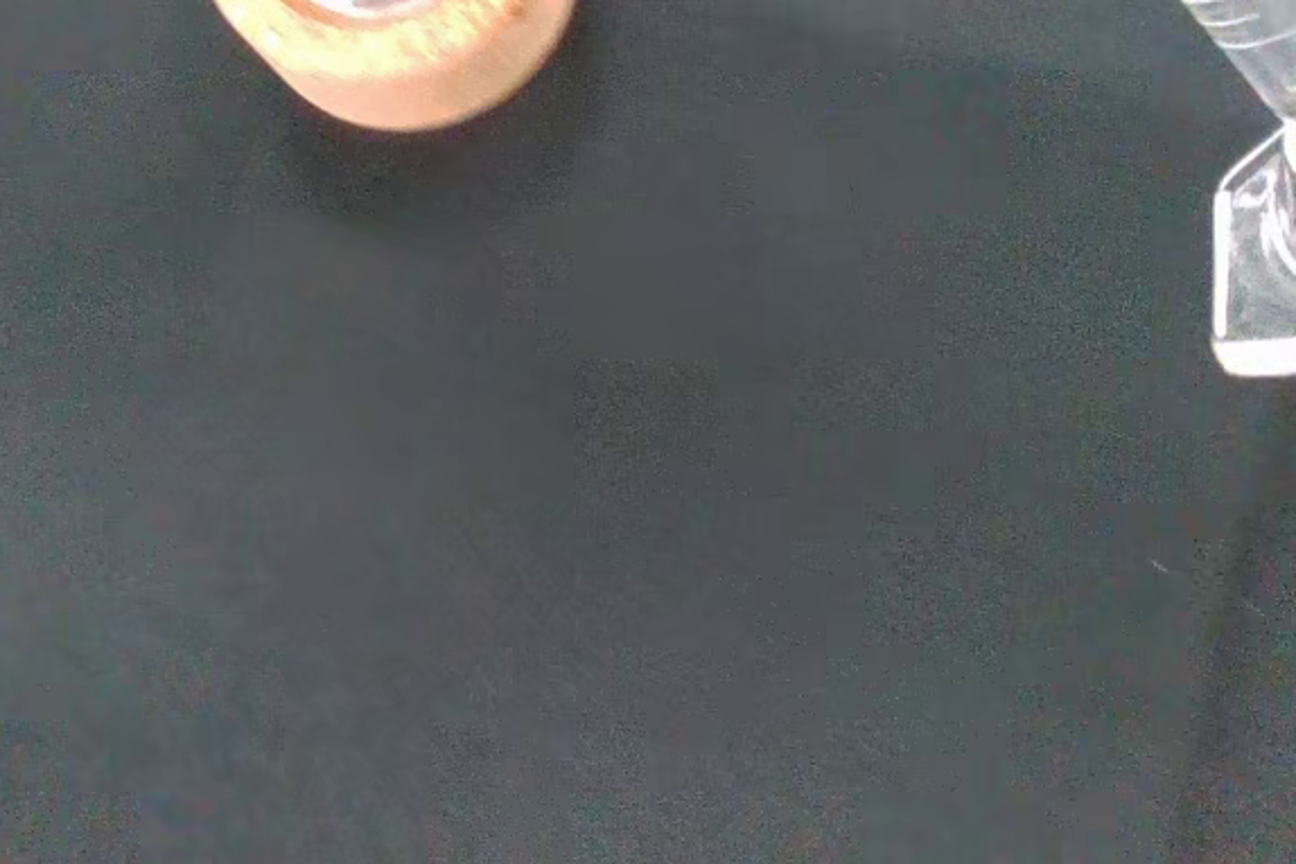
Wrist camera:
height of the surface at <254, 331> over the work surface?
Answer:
Relative to the work surface, the height of the surface at <254, 331> is 0.0 cm.
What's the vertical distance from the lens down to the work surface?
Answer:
The camera is 29.3 cm above the work surface.
